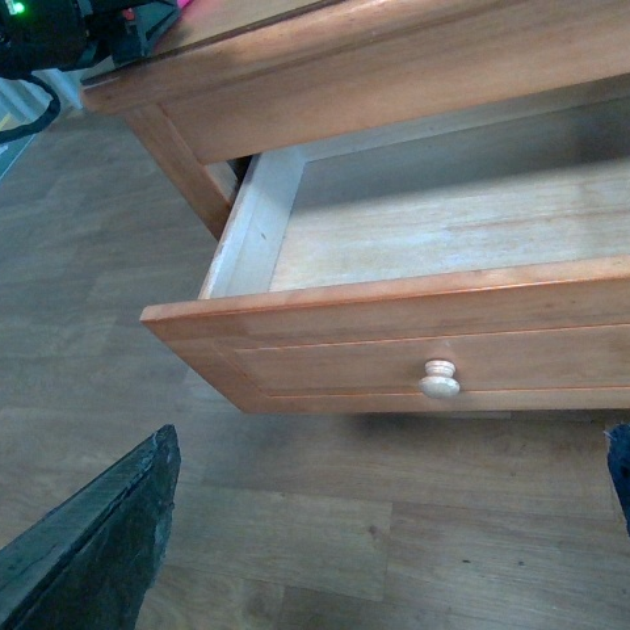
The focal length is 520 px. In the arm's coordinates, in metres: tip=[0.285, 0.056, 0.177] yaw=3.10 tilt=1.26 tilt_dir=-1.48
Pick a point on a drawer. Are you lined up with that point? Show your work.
Drawer: pixel (446, 355)
Where the gripper would land if it went straight down: below the picture
Gap right in the picture ~ -0.007 m
Gap up in the picture ~ 0.144 m
Picture right, in the arm's axes = (cos(yaw), sin(yaw)) = (cos(3.10), sin(3.10)) = (-0.999, 0.042)
Picture up, in the arm's axes = (-sin(yaw), cos(yaw)) = (-0.042, -0.999)
Move = gap right * picture right + gap up * picture up = -0.007 * (-0.999, 0.042) + 0.144 * (-0.042, -0.999) = (0.001, -0.144) m
New position = tip + move = (0.285, 0.056) + (0.001, -0.144) = (0.286, -0.088) m
Length of the move = sqrt(0.001**2 + (-0.144)**2) = 0.144 m
Lined up (within 0.02 m)? 0.144 >= 0.02, so no
